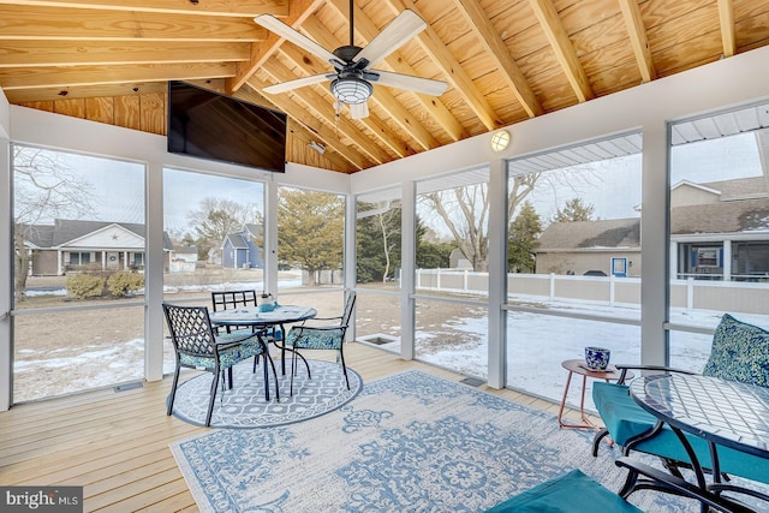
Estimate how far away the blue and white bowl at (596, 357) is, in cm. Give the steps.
Opposite edges: (584, 358), (610, 358)
Actual span ≈ 19.8 cm
Span in the image = 610 - 584 = 26 px
Focal length ≈ 360 px
Distance = focal length * actual span / span in the image = 360 * 19.8 / 26 = 274.2 cm
